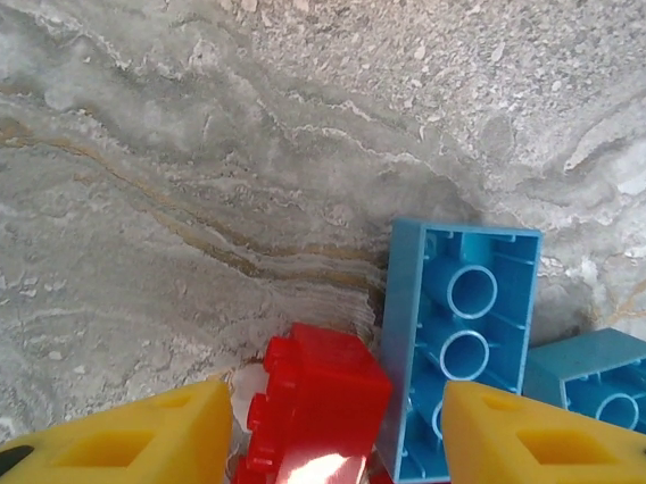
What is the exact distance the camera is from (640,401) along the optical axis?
0.121 metres

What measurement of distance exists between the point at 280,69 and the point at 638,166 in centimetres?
11.2

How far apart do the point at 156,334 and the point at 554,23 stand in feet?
0.456

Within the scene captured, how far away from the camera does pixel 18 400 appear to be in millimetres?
113

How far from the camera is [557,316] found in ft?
0.447

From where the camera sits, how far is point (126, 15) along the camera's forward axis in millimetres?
105

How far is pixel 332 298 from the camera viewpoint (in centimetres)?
12.3

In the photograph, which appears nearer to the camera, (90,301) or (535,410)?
(535,410)

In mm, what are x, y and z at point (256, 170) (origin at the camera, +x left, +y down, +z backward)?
(17, -18, -115)

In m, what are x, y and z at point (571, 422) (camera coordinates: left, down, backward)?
(-0.039, 0.029, -0.070)

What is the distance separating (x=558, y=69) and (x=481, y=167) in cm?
3.6

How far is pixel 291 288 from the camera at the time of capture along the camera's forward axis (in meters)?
0.121

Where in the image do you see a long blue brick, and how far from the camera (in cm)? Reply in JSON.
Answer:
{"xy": [461, 318], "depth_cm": 11.1}

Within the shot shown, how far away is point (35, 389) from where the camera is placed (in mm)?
113

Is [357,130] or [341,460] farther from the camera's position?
[357,130]

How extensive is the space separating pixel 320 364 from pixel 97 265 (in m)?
0.061

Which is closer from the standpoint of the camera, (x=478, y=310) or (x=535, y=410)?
(x=535, y=410)

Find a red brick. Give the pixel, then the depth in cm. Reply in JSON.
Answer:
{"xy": [319, 403], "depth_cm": 9.4}

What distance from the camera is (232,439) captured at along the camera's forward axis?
124 mm
